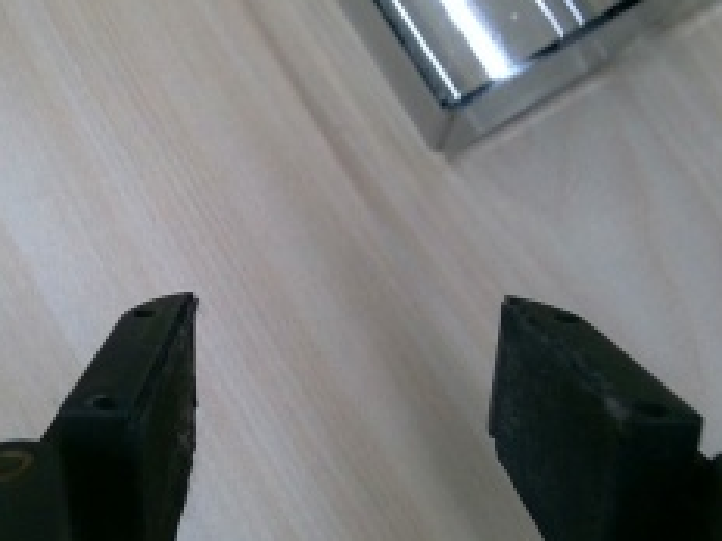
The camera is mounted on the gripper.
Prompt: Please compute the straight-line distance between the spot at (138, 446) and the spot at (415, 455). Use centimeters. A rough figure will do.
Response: 12 centimeters

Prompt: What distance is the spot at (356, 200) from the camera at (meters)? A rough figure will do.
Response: 0.18 meters

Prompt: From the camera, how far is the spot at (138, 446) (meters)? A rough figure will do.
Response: 0.07 meters

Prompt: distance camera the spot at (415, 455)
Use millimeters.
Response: 173 millimeters

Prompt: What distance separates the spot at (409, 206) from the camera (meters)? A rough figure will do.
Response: 0.18 meters

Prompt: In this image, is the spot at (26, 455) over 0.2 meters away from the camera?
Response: no

